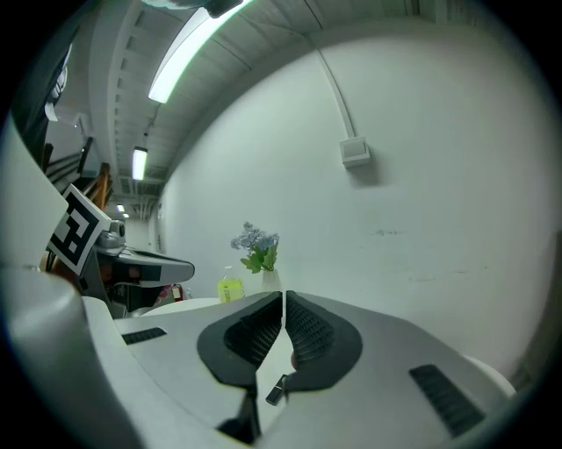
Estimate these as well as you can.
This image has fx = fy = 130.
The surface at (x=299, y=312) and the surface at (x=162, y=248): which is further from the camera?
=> the surface at (x=162, y=248)
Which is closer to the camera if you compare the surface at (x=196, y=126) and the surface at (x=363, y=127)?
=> the surface at (x=363, y=127)
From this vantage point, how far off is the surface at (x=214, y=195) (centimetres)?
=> 88.4 cm
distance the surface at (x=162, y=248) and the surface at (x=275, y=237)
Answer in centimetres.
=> 345.1 cm
